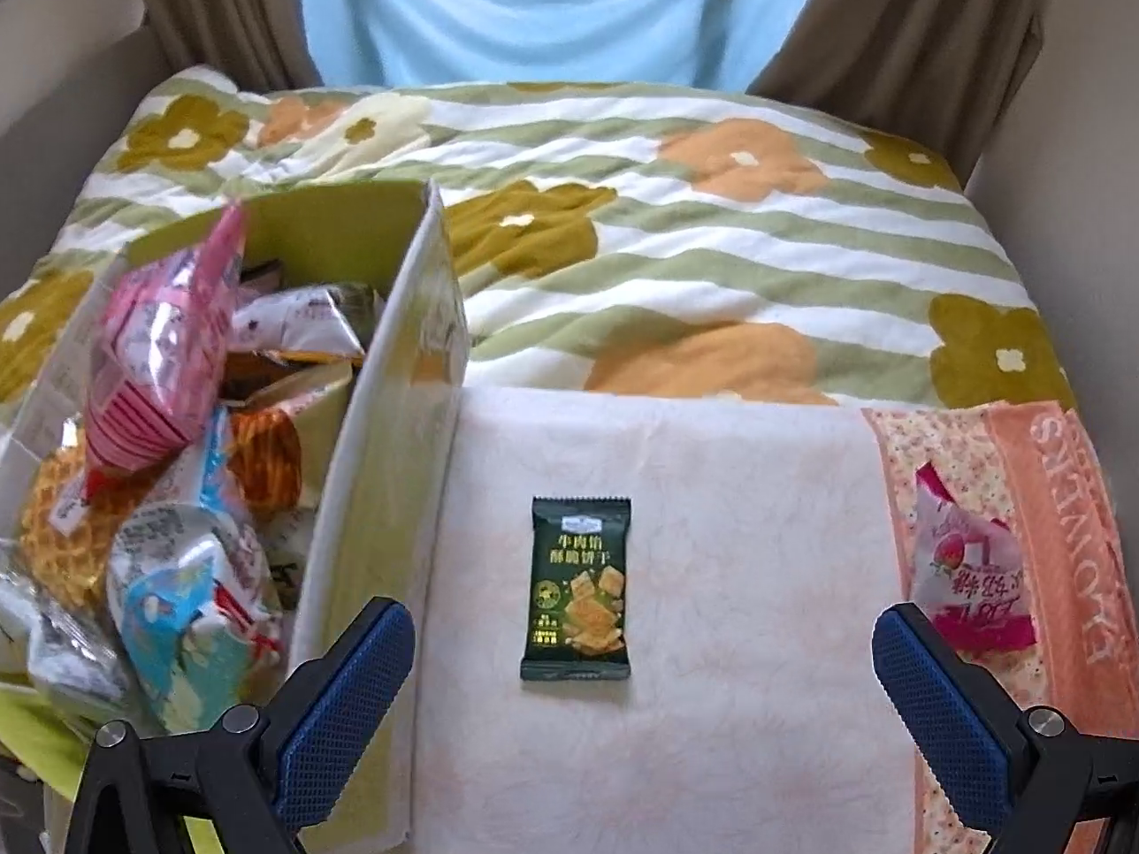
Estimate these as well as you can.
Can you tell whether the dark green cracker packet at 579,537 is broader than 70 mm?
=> no
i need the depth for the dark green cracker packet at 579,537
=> 271 mm
